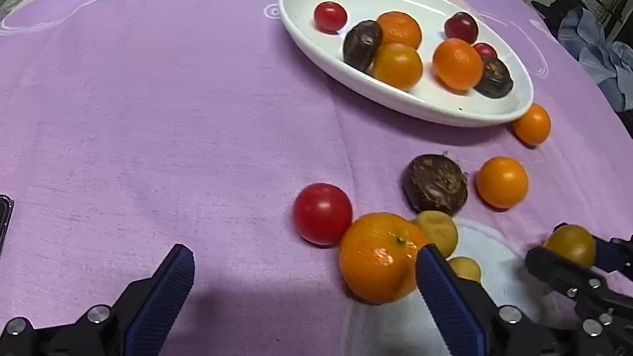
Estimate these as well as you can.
true width of the red tomato at pixel <321, 211>: 0.028 m
front-most of the dark brown fruit at pixel <434, 182>, the red tomato at pixel <321, 211>: The red tomato
the dark brown fruit at pixel <434, 182> to the red tomato at pixel <321, 211> dist: 0.071 m
